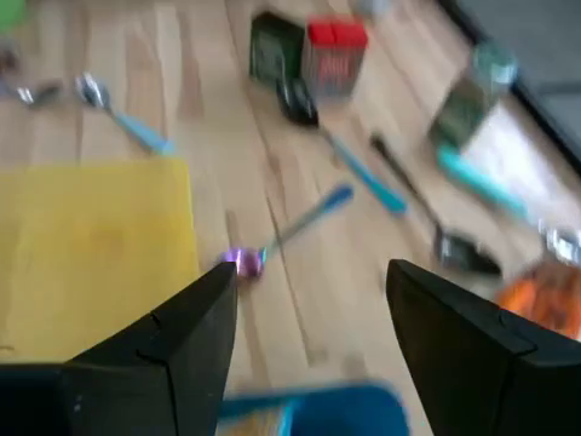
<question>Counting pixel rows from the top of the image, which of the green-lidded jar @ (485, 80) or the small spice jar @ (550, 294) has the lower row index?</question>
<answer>The green-lidded jar</answer>
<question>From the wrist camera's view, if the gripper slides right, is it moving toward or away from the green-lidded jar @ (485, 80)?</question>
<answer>Toward</answer>
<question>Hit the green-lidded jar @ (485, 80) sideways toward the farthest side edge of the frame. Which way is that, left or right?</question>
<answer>Left</answer>
